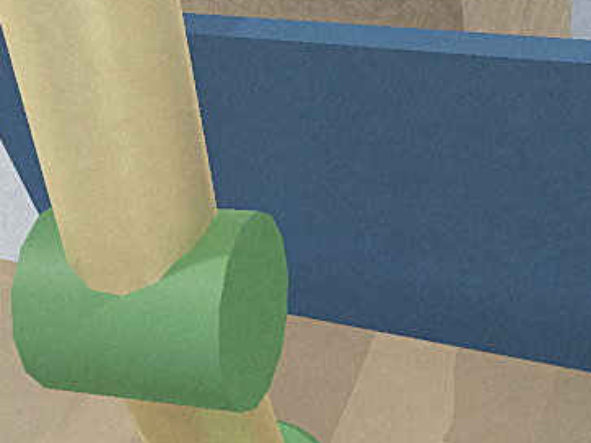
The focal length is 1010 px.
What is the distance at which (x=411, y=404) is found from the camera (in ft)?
1.949

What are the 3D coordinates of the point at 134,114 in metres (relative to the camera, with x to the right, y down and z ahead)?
(-0.055, -0.036, 0.345)

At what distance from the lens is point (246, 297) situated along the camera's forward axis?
394 mm

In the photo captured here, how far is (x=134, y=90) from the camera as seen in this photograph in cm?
34.1

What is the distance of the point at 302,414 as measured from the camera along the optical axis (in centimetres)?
60.3

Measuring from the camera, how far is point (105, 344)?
383 millimetres

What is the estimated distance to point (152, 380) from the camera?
38.6 cm

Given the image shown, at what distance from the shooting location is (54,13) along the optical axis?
0.323 metres

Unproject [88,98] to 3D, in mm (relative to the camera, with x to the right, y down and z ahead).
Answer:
(-69, -41, 339)

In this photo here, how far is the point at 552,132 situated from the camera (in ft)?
1.855

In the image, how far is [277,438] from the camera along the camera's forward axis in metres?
0.484
